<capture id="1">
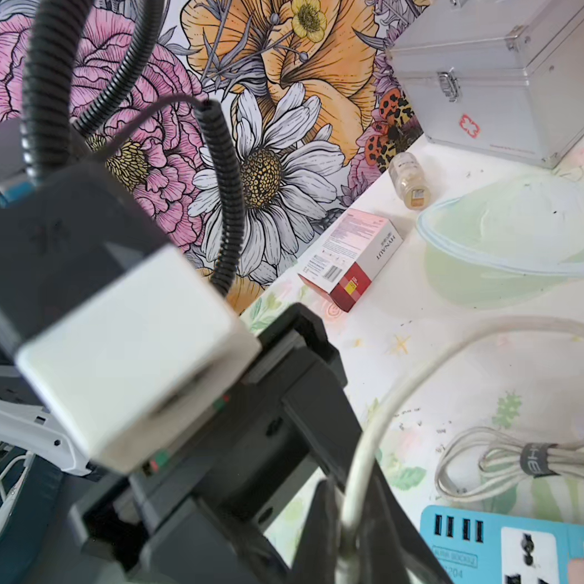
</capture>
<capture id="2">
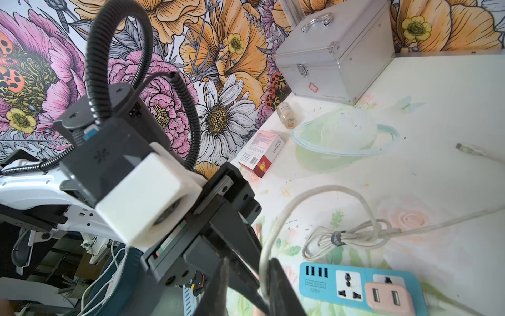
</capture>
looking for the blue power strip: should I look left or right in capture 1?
right
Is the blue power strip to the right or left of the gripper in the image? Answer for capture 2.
right
